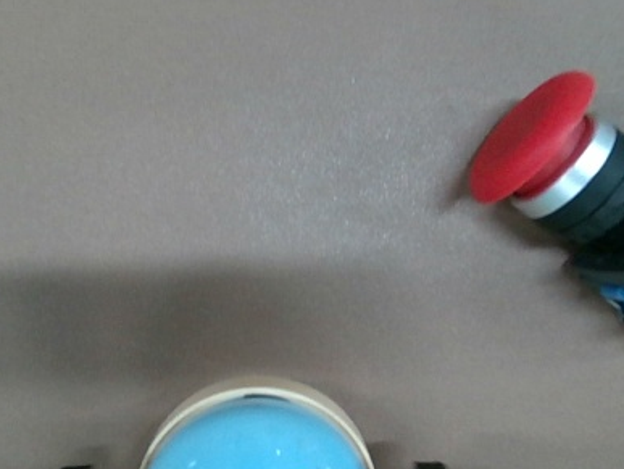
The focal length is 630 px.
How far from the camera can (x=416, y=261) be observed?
0.561 ft

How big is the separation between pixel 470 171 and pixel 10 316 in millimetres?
127

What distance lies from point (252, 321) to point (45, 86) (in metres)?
0.08

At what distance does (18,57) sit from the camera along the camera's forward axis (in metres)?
0.16

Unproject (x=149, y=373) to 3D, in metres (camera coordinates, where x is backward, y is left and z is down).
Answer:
(-0.165, 0.044, 0.037)

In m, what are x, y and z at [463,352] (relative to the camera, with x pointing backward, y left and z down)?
(-0.172, -0.042, 0.032)

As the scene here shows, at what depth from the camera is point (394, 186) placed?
0.560 ft

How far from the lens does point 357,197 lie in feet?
0.56

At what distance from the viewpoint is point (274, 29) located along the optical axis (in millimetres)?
169

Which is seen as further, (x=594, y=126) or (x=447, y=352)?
(x=447, y=352)

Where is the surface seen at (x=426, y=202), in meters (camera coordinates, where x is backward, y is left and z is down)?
(-0.171, -0.031, -0.009)

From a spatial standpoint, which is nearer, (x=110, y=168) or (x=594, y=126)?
(x=594, y=126)

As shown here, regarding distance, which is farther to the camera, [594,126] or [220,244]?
[220,244]

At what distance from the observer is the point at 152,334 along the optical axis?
16.5cm

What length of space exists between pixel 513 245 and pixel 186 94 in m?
0.10

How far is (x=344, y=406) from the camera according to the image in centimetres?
16.9

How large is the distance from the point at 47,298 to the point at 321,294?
7.3cm

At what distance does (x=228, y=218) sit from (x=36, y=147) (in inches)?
2.13

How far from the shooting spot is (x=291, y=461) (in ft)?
0.45

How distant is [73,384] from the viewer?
0.536ft

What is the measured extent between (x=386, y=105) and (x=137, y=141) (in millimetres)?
67
